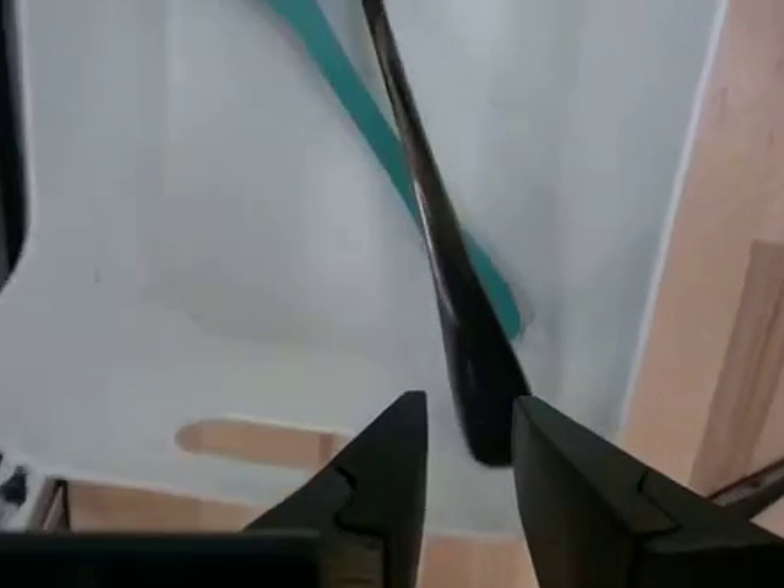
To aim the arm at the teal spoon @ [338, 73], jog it 3.5 cm to the left and 6.5 cm up.
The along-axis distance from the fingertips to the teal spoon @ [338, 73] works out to 8.7 cm.
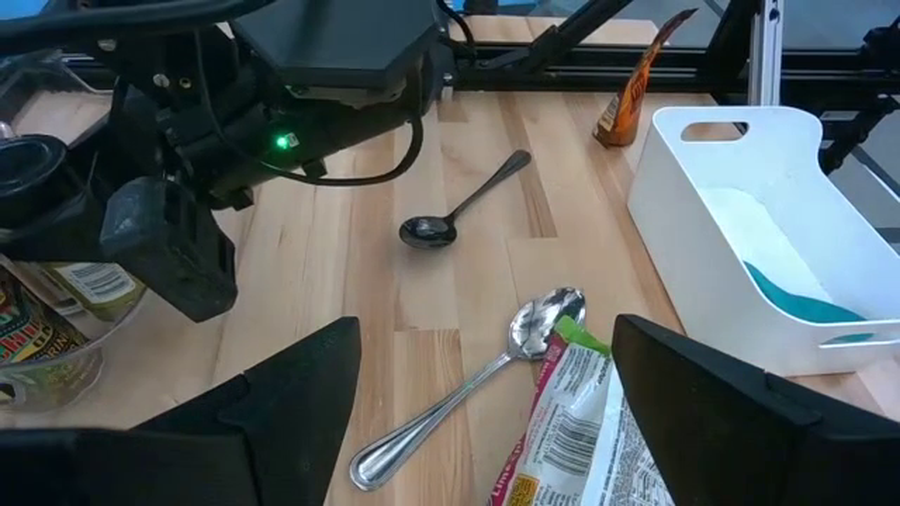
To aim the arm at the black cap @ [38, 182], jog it 19.3 cm to the left and 1.9 cm up.
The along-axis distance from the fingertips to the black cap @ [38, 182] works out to 10.0 cm.
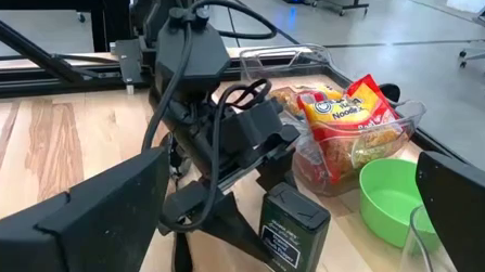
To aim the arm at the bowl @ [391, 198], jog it 15.1 cm to the right and 21.3 cm down.
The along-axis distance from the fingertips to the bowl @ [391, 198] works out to 28.0 cm.
